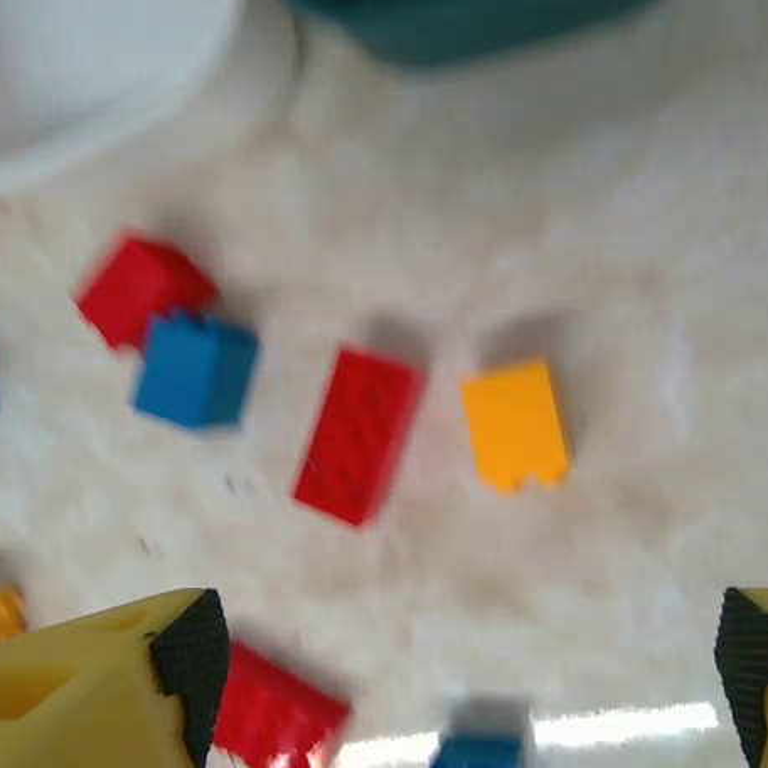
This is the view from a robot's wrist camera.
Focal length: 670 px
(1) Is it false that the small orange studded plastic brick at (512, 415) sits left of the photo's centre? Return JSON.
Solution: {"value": "yes"}
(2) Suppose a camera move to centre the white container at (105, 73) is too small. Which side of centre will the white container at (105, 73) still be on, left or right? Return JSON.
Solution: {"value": "left"}
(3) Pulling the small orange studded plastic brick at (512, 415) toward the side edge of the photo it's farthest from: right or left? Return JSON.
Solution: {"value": "left"}
